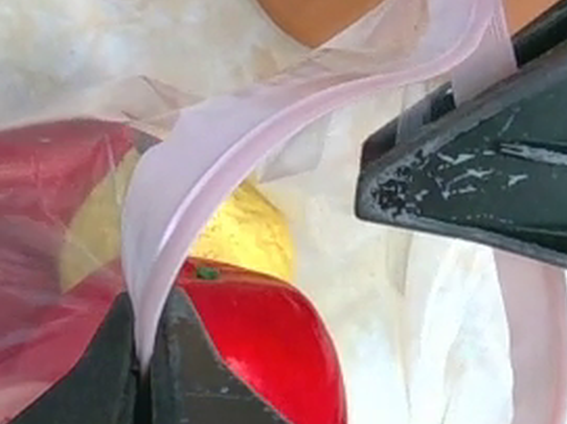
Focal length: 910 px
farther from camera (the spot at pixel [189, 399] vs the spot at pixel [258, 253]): The spot at pixel [258, 253].
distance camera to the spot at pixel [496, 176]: 21.0 cm.
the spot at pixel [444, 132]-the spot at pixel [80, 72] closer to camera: The spot at pixel [444, 132].
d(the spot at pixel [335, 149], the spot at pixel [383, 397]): 12.8 cm.
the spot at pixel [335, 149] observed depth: 47.4 cm.
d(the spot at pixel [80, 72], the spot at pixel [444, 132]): 26.4 cm.
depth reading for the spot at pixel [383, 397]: 46.8 cm.
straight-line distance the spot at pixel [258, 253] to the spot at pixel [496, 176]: 6.1 cm.
